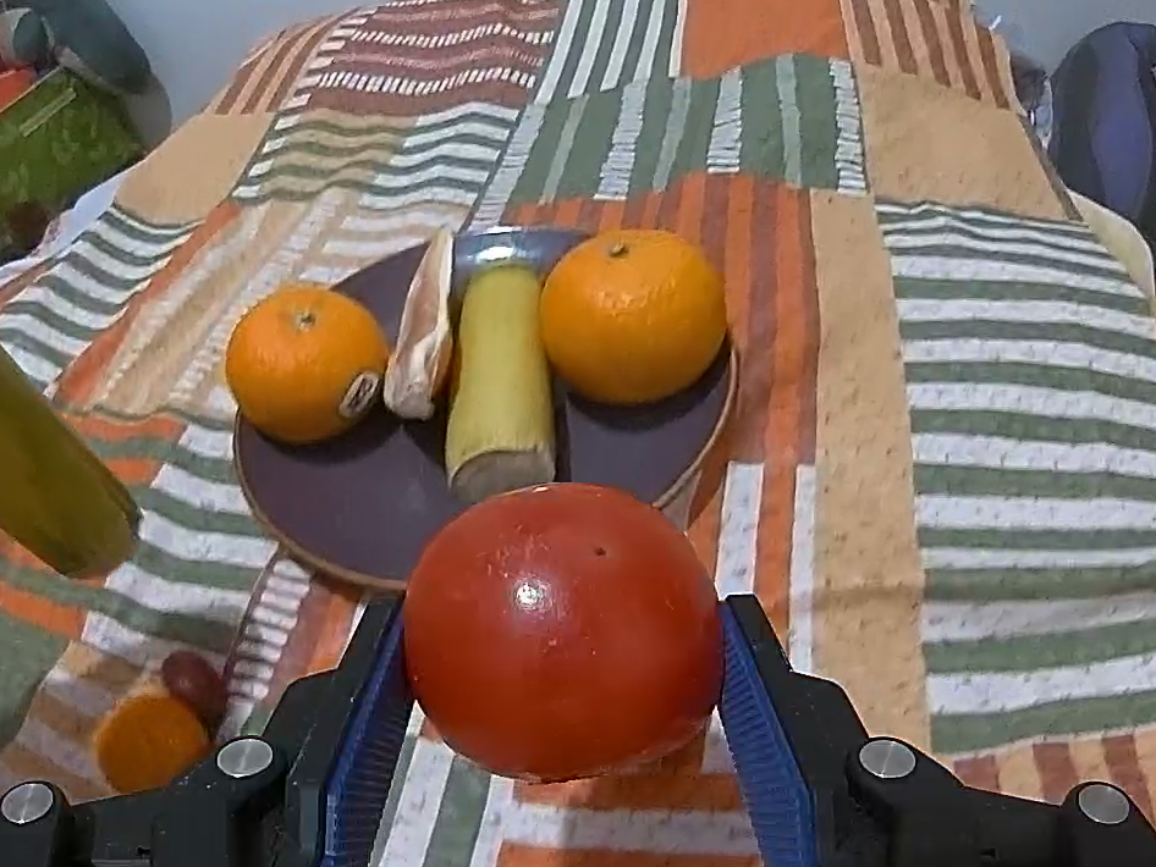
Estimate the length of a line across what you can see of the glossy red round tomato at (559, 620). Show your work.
Actual size ≈ 4.3 cm
Opposite edges: (536, 487), (587, 778)
Size in pixels = √((587 − 536)² + (778 − 487)²) = 295 px
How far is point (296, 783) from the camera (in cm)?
7.3
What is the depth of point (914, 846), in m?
0.060
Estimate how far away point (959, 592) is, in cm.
19.8
